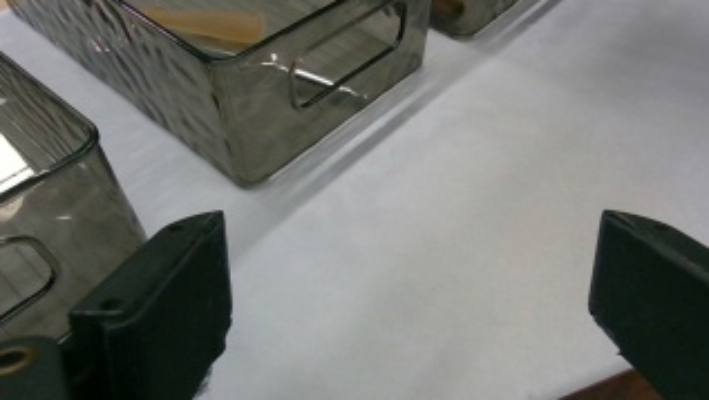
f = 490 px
Query: Estimate the distance from the camera to the point at (63, 331). Roughly is fine. Write numbers in words.
Result: nineteen centimetres
Query: What is the distance between the point at (282, 358) and the point at (117, 164), measured point to point? Roughly is fine. Write numbers in words.
Result: fourteen centimetres
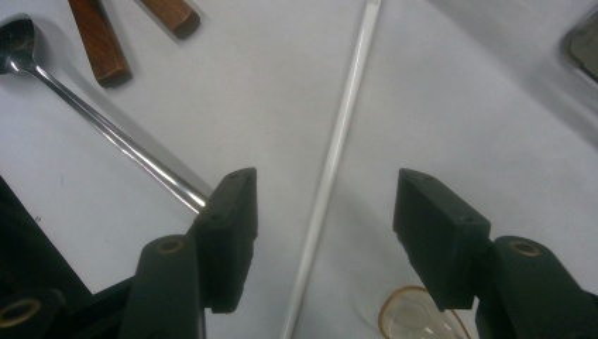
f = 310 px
Query: Estimate the distance from the camera to the point at (318, 175). Roughly is fine. Write numbers in words.
Result: fifteen centimetres
Query: What is the distance between the point at (240, 250) and the point at (310, 315), measured point to point? Roughly is fine. Write numbers in words.
Result: eight centimetres
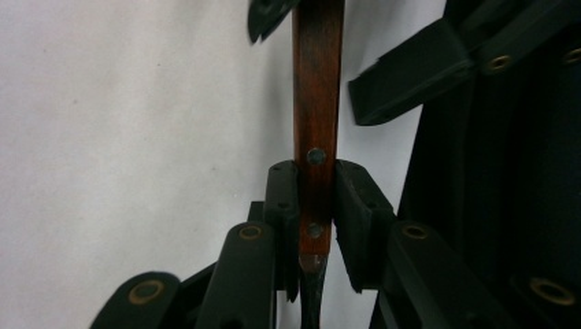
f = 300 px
Query: Estimate the distance from the camera to the point at (88, 30). Roughly is fine. Write numbers in words.
Result: eleven centimetres
Query: What is the distance between the point at (88, 30) and the point at (358, 56), measured point to point? Roughly is fine. Write numbers in words.
Result: eleven centimetres
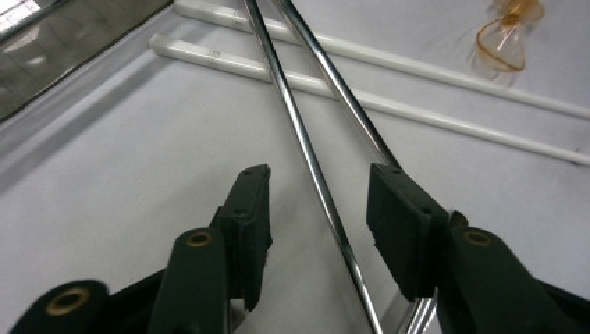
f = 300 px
Query: Estimate the distance from the camera to the point at (25, 215). Roughly is fine. Write numbers in words.
Result: twelve centimetres
Query: What is the distance between the point at (68, 22) and the point at (551, 157), measured point to point? Roughly is fine. Write numbers in words.
Result: twenty-two centimetres
